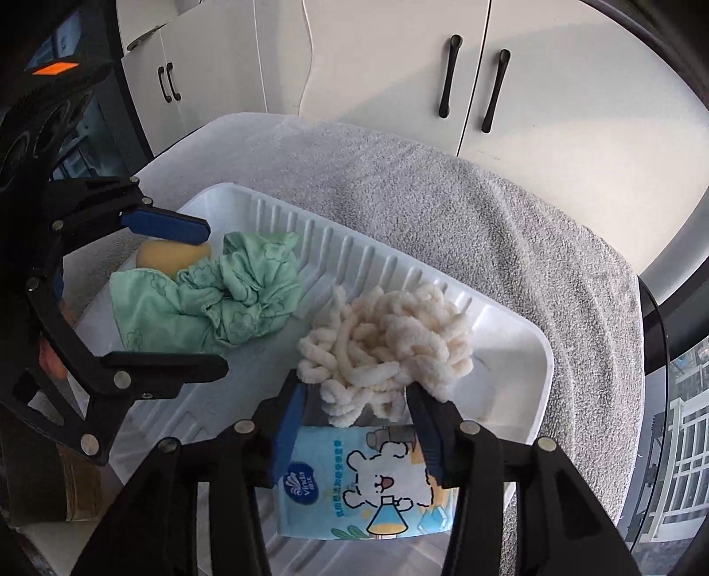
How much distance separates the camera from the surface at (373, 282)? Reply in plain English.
Maybe 0.161m.
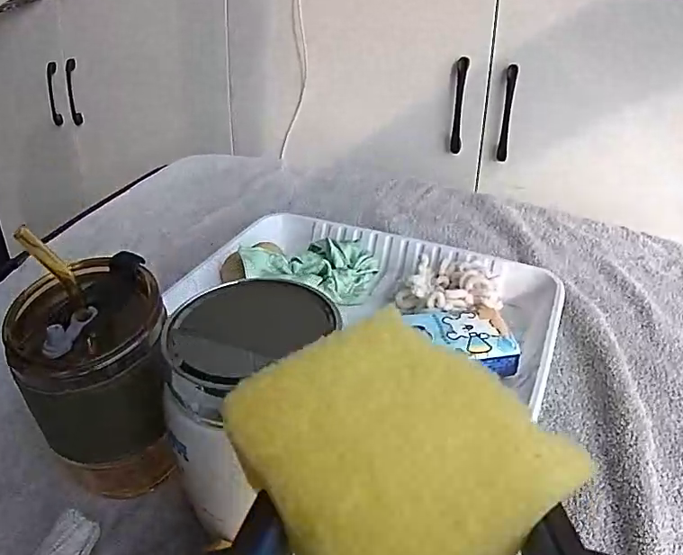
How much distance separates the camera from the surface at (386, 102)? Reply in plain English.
Maybe 0.719m.
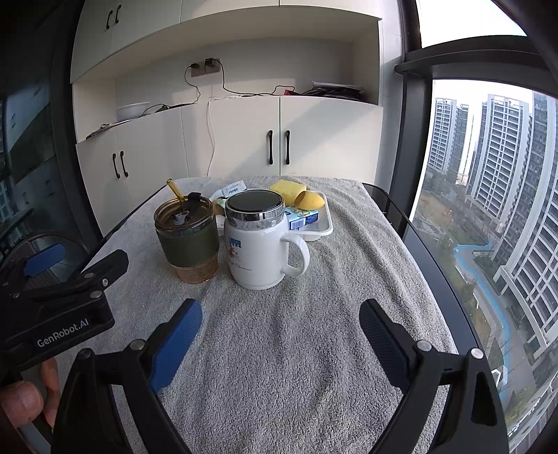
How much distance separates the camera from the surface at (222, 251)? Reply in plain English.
Maybe 0.371m.
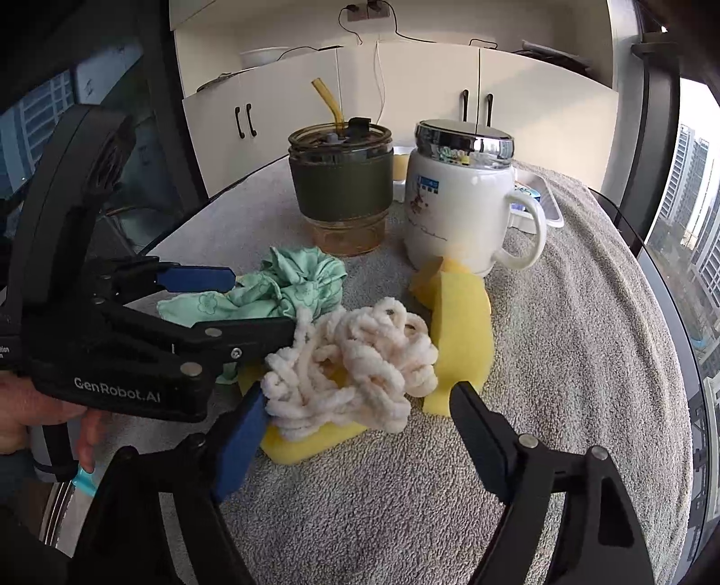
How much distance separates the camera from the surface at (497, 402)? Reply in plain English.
Maybe 0.144m.
